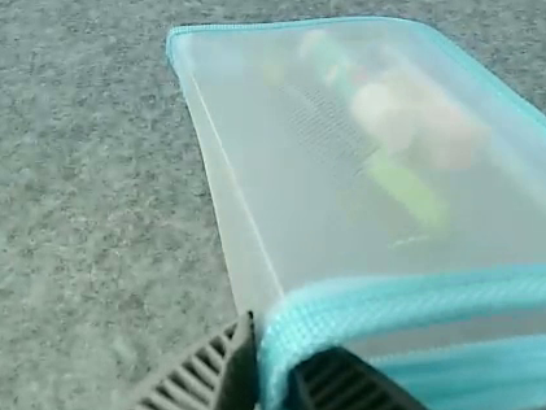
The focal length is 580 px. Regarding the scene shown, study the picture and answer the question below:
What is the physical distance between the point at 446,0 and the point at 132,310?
241 mm

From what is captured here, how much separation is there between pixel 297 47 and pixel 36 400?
0.584ft

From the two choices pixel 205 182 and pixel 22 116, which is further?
pixel 22 116

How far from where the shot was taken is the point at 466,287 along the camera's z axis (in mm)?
115

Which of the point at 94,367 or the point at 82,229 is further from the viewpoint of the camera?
the point at 82,229

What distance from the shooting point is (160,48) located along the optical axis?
32.0 centimetres

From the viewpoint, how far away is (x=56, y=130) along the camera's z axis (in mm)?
285

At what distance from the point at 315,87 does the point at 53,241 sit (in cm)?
12.3

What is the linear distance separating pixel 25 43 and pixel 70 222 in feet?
0.438

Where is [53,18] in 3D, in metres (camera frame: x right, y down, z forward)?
(-0.121, -0.103, 0.343)

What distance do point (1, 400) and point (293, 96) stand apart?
0.494ft

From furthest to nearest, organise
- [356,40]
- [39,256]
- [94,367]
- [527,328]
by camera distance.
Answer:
[356,40] → [39,256] → [94,367] → [527,328]

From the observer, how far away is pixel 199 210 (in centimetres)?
24.6

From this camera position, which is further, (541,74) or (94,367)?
(541,74)

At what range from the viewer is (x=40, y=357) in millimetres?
211

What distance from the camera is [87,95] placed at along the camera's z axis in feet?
0.984

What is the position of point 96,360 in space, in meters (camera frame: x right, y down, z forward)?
(-0.061, 0.054, 0.208)

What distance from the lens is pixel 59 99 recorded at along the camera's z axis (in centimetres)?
30.0

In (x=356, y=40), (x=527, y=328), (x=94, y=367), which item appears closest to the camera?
(x=527, y=328)

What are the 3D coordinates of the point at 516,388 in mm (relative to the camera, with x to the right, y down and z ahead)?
(57, 43, 132)

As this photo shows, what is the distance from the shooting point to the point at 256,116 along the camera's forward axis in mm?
226

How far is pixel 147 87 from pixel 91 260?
0.103 meters

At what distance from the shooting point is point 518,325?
0.448 feet
